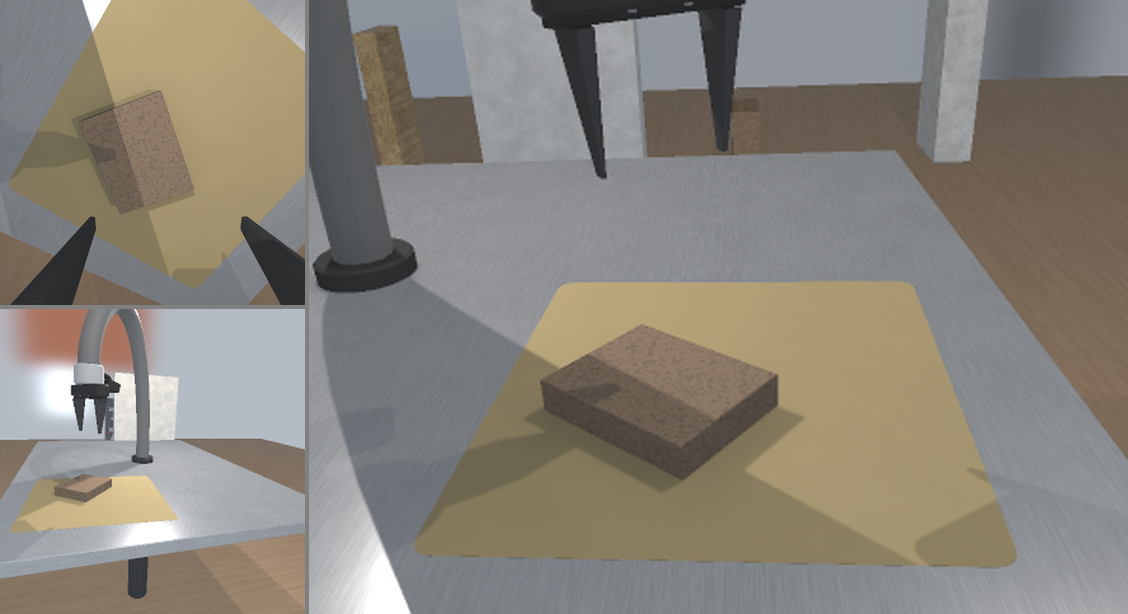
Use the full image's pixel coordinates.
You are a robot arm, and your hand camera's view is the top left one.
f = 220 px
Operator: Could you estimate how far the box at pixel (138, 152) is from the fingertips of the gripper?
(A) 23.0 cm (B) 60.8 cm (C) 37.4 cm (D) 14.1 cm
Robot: D
